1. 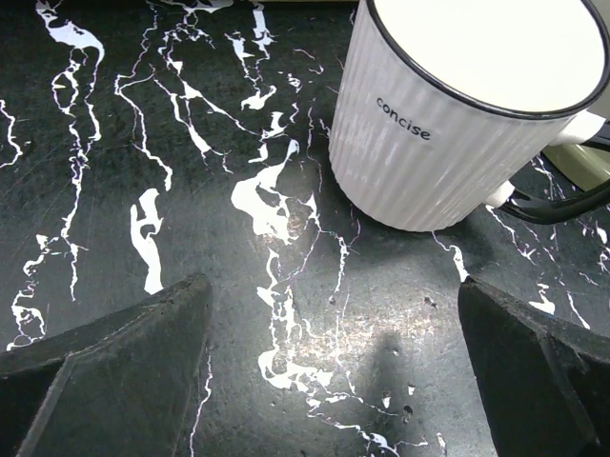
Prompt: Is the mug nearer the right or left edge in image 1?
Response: right

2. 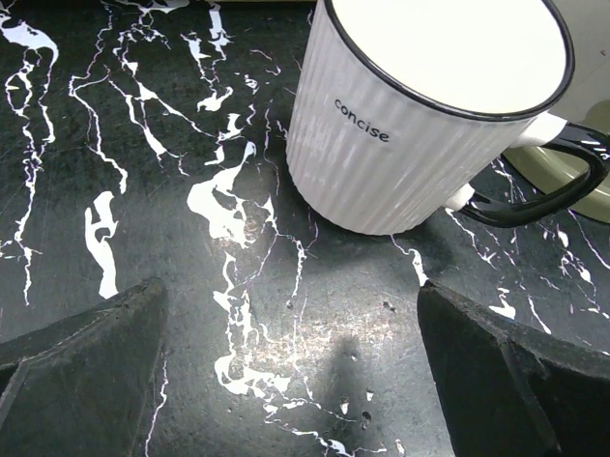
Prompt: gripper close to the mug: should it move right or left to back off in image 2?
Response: left

